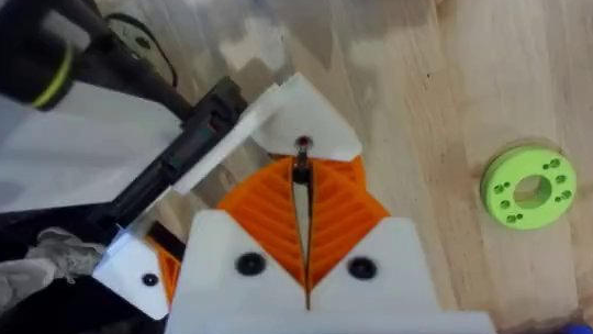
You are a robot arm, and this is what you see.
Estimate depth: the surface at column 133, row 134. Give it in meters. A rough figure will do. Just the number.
0.17
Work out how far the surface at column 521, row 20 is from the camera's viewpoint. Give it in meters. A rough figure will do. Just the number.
0.36
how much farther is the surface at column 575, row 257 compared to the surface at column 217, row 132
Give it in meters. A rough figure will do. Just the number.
0.25
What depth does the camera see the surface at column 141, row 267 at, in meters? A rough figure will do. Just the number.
0.24
